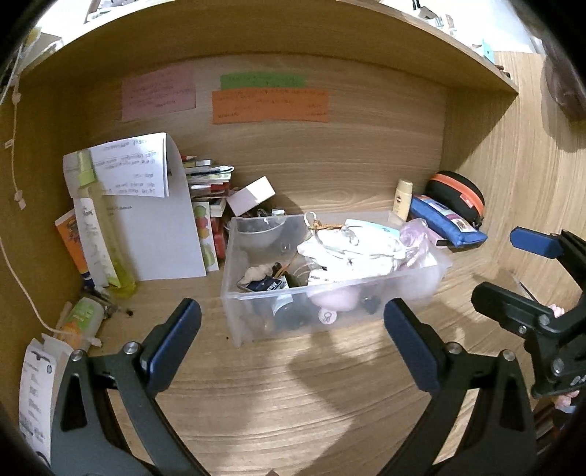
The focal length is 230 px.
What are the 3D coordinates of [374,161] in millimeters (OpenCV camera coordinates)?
(171, -157, 433)

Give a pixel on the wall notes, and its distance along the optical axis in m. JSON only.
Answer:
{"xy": [271, 106], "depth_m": 0.343}

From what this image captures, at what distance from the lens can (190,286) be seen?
29.8 cm

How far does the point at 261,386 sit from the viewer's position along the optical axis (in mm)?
174

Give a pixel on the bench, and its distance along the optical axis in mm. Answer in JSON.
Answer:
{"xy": [293, 402], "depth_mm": 160}

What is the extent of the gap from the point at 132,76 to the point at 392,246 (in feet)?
1.577

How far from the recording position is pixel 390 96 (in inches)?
14.51

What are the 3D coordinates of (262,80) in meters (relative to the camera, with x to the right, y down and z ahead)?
(-0.051, -0.267, 0.316)

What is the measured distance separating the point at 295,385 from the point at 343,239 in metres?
0.147

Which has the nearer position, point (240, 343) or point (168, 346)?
point (168, 346)

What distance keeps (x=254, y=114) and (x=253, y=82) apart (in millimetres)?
60

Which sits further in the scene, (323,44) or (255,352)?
(323,44)

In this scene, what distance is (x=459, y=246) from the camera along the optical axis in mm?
328

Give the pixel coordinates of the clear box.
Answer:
(329, 292)

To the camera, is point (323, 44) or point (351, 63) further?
point (351, 63)

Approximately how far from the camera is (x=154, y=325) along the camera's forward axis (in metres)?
0.226

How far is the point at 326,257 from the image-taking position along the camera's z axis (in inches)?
8.82

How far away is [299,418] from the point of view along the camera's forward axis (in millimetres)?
146

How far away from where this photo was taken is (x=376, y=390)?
16.4cm

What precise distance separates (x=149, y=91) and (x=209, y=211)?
25.6 centimetres
